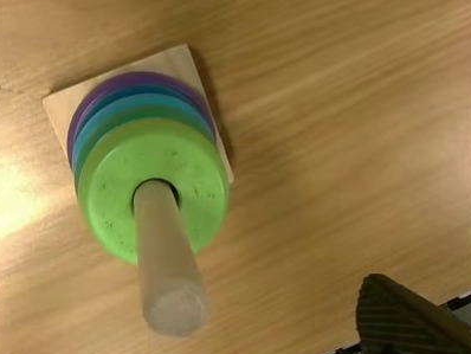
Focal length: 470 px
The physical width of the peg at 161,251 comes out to 0.6 in.
